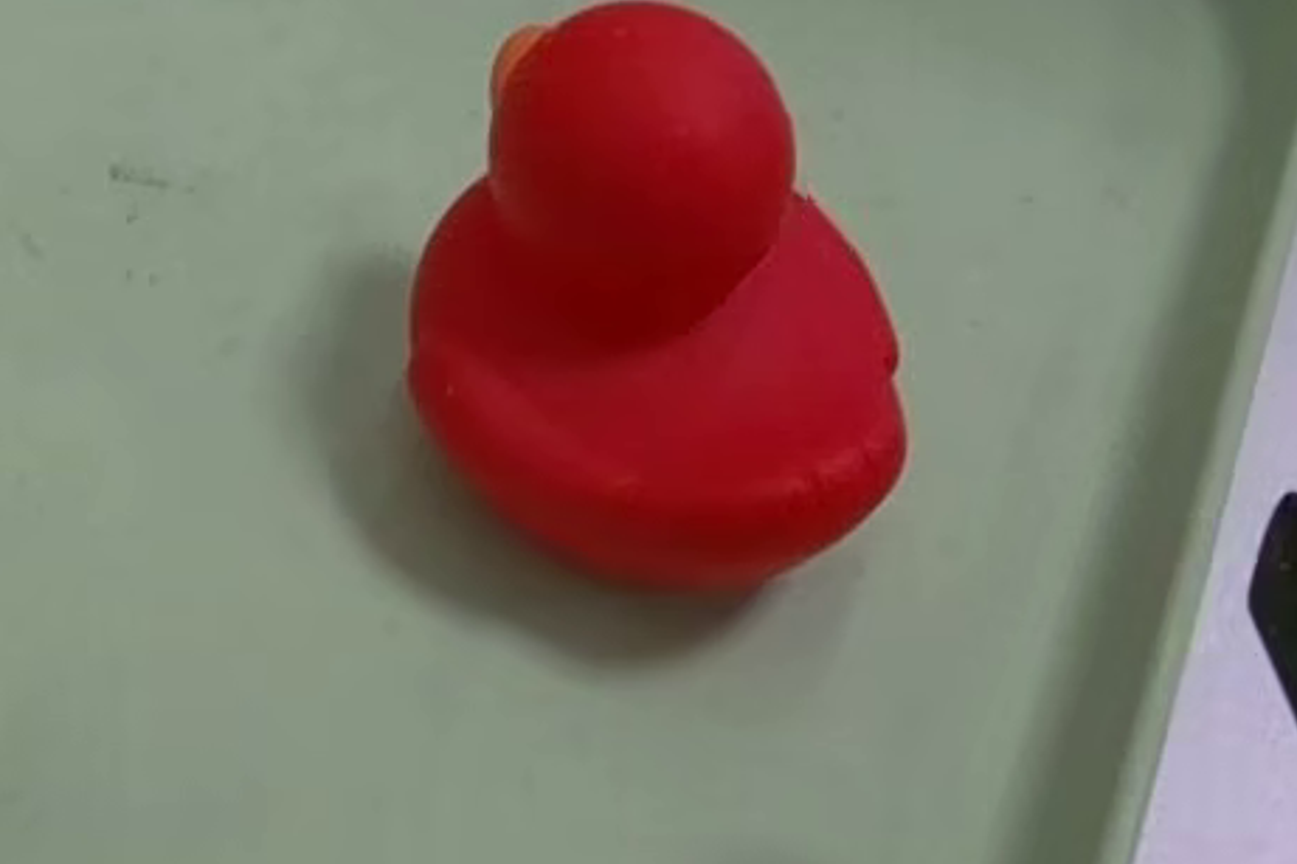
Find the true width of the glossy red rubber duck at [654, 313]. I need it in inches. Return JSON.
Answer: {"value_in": 1.7}
